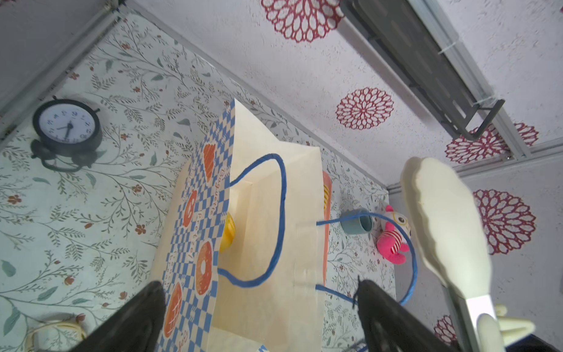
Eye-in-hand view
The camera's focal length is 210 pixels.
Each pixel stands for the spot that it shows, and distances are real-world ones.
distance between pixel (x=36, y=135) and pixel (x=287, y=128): 0.58 m
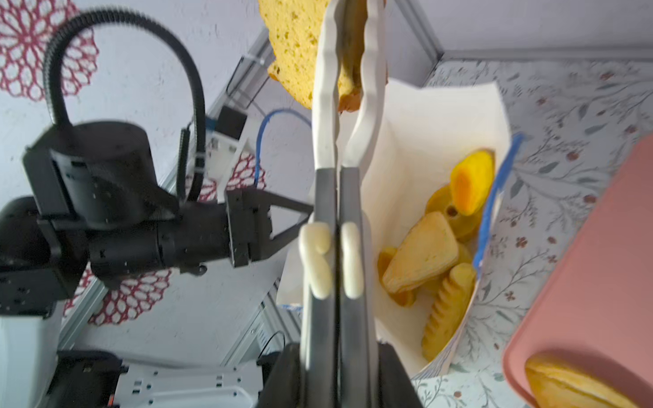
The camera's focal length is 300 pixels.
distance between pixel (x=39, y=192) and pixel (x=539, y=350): 0.53 m
